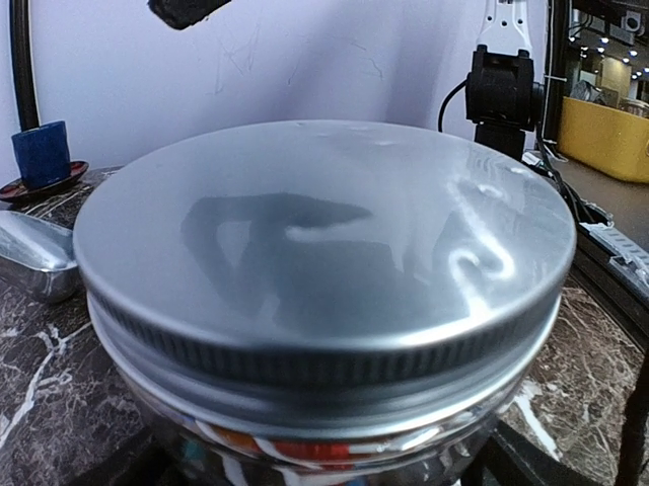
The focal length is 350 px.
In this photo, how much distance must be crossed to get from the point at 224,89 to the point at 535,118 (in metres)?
0.46

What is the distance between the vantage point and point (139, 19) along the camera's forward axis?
452mm

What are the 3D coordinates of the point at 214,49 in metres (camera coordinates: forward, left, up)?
(0.489, 0.166, 0.319)

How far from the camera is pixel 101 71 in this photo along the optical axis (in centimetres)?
48.8

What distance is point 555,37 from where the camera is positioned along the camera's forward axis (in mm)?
479

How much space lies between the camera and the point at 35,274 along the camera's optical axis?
0.508ft

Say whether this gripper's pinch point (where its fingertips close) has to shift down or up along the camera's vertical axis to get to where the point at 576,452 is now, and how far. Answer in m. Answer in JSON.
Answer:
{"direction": "down", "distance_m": 0.030}

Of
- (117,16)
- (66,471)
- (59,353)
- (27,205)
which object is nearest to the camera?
(66,471)

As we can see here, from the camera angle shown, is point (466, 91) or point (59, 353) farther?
point (466, 91)

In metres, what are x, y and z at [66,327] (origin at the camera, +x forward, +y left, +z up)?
(0.165, 0.147, -0.049)

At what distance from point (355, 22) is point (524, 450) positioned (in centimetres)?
58.6

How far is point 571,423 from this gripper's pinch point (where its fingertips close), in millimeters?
111

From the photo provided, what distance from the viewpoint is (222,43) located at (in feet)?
1.59

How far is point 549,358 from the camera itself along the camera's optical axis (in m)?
0.14

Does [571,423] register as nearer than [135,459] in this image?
No

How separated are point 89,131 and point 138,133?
11.0 cm

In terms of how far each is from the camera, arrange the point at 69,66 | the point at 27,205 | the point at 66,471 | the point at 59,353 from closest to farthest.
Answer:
the point at 66,471 < the point at 59,353 < the point at 27,205 < the point at 69,66

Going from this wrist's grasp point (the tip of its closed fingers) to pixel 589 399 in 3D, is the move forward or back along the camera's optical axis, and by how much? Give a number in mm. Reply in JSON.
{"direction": "forward", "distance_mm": 24}

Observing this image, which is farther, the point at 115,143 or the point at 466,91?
the point at 115,143

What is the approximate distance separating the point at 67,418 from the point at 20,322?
0.323 ft

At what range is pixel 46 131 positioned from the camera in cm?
36.6

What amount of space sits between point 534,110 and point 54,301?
45.3 centimetres

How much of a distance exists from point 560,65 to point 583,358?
644mm

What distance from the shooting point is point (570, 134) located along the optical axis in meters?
0.54

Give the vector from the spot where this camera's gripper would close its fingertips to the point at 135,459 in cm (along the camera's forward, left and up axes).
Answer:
(-3.2, 4.3, 0.6)

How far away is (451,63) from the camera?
1.689ft

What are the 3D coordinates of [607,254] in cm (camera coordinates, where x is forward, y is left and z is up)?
(23.1, -25.6, -0.9)
